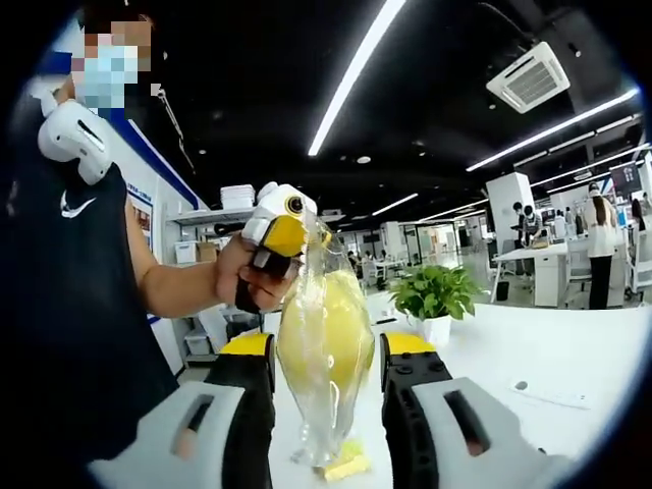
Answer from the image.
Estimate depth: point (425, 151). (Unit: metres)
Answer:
3.145 metres
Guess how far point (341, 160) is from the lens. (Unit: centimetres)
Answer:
340.2 centimetres
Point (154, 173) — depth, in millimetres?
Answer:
1756 millimetres
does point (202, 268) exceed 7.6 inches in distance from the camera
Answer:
yes
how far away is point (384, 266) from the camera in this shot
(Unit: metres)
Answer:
5.663 metres
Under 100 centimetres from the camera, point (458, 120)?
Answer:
no
